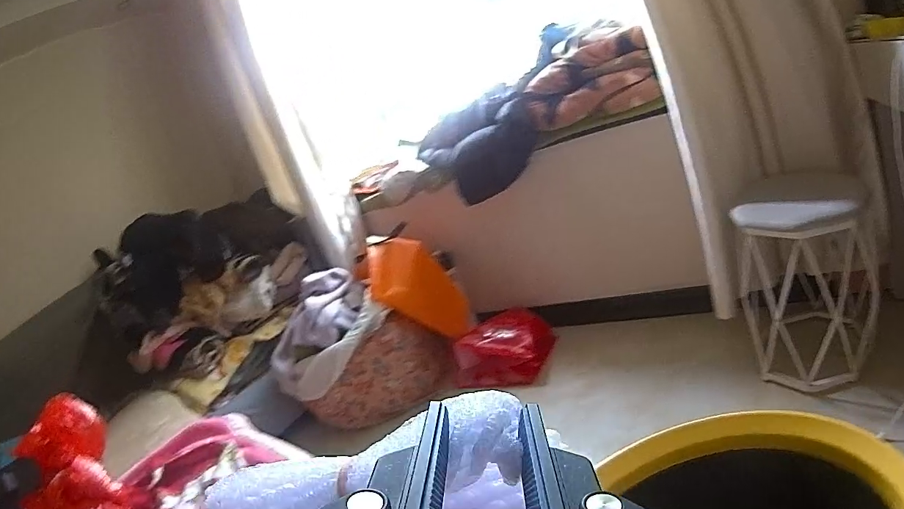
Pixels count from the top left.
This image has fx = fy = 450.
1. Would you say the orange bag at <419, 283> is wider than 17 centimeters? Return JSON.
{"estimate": true}
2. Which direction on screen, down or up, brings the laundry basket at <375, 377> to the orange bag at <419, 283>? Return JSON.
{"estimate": "up"}
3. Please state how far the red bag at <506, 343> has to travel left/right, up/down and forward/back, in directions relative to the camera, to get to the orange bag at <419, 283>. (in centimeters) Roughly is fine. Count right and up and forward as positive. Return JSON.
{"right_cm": -30, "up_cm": 20, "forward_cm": 5}
